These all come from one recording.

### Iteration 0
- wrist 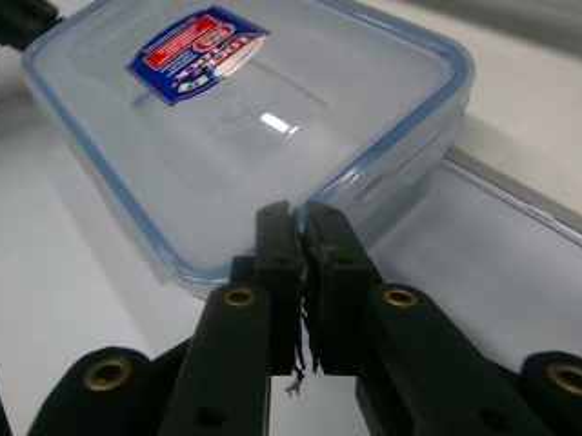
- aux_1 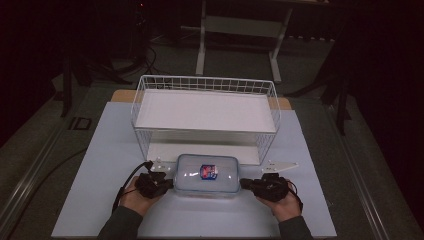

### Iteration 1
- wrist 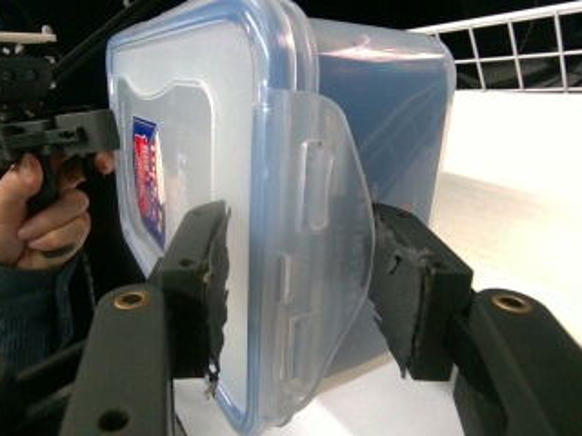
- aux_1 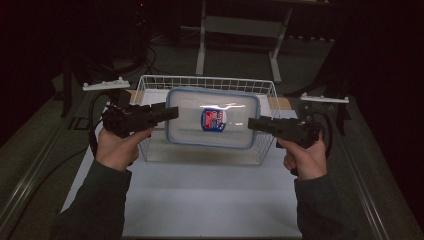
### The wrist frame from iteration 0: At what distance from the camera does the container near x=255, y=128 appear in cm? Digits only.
14.6

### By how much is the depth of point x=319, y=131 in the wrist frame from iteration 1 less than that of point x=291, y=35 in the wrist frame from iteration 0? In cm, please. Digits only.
8.0

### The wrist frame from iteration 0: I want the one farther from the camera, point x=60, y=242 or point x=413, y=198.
point x=60, y=242

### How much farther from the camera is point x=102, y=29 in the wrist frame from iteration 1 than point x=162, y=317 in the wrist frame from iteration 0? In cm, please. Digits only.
79.6

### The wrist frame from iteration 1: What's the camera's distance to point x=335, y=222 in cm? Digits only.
9.7

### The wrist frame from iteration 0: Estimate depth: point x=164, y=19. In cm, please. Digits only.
19.0

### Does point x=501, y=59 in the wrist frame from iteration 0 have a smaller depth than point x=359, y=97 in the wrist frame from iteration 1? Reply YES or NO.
NO.

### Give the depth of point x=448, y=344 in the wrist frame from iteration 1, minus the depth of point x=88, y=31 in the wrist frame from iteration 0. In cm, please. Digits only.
-12.1

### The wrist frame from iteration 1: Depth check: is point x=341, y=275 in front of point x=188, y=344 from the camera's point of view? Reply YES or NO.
NO.

